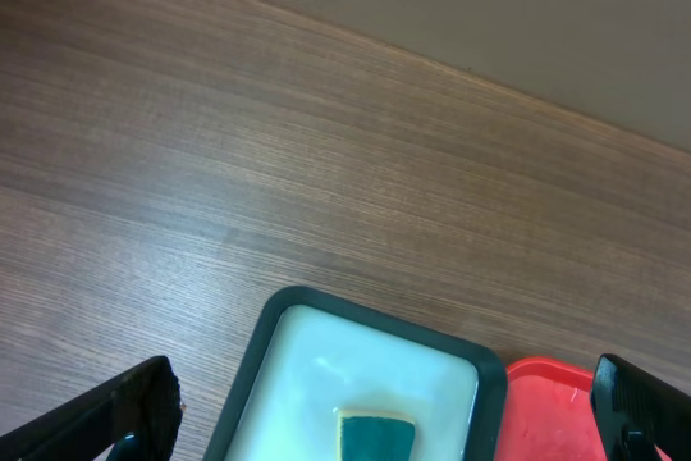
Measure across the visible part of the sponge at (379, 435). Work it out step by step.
Actual span ≈ 5.4 cm
Endpoints: (338, 435), (415, 435)
Span in the image = 415 − 338 = 77 px
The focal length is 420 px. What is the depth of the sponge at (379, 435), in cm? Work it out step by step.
Distance from the camera = focal length × actual span / span in the image = 420 × 5.4 / 77 = 29.5 cm
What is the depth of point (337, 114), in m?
0.407
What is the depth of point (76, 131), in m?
0.367
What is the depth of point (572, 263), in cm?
38.8
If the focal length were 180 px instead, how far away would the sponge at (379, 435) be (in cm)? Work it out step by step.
Distance from the camera = focal length × actual span / span in the image = 180 × 5.4 / 77 = 12.6 cm
